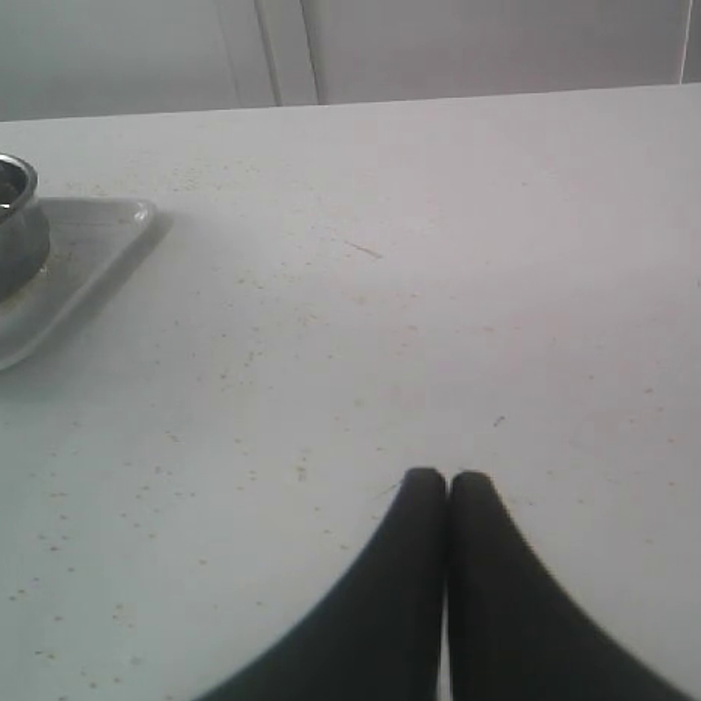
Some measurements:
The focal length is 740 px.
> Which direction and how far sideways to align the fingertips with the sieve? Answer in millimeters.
left 255
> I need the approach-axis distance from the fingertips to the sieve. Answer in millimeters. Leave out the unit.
329
